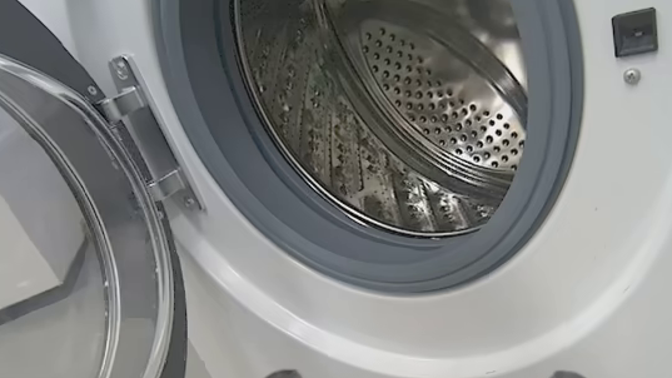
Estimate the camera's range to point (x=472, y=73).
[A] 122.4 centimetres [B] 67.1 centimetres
B
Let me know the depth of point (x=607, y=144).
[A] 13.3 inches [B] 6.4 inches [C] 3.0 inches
A
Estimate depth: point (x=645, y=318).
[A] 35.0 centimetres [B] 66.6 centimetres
A
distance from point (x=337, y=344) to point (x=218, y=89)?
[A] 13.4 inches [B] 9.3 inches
B
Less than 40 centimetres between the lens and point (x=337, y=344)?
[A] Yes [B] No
B
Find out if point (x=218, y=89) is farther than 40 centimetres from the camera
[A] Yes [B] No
A
